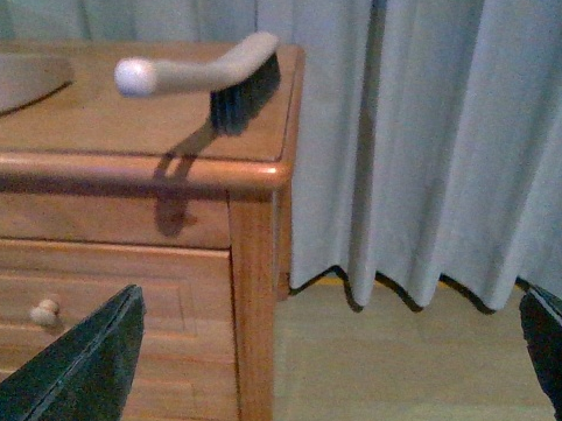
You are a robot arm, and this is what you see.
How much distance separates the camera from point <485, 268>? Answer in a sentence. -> Relative to the camera, point <485, 268> sits at a depth of 38.2 inches.
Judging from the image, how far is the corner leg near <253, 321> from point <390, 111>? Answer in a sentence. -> Between the corner leg near <253, 321> and point <390, 111>, the distance is 17.4 inches.
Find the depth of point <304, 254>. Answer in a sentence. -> As far as I can tell, point <304, 254> is 38.6 inches from the camera.
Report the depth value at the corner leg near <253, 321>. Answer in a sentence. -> Along the camera's viewing axis, the corner leg near <253, 321> is 18.5 inches out.
